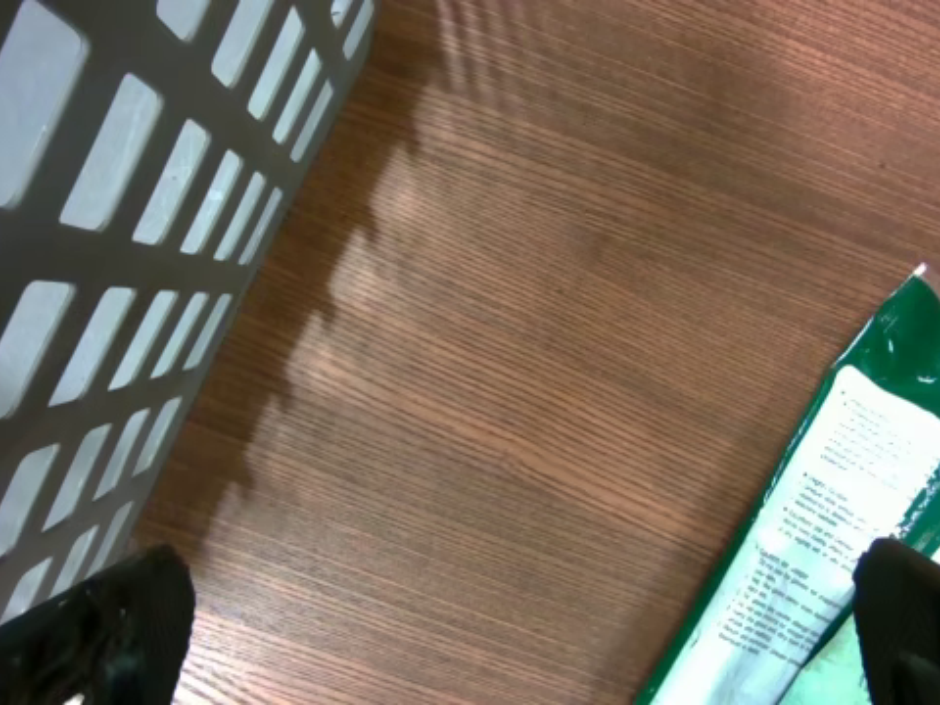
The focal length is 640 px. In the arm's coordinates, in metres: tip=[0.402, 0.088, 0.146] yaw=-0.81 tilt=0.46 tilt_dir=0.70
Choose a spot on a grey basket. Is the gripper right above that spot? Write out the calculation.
Grey basket: pixel (116, 124)
Spot straight below the gripper: (511, 440)
Offset right in the picture: about -0.068 m
Offset up in the picture: about 0.071 m
Picture right, in the arm's axes = (cos(yaw), sin(yaw)) = (cos(-0.81), sin(-0.81)) = (0.689, -0.724)
Picture up, in the arm's axes = (-sin(yaw), cos(yaw)) = (0.724, 0.689)
Move = offset right * picture right + offset up * picture up = -0.068 * (0.689, -0.724) + 0.071 * (0.724, 0.689) = (0.005, 0.098) m
New position = tip + move = (0.402, 0.088) + (0.005, 0.098) = (0.407, 0.186) m
Distance to move = sqrt(0.005^2 + 0.098^2) = 0.098 m
Lined up (within 0.02 m)? 0.098 >= 0.02, so no
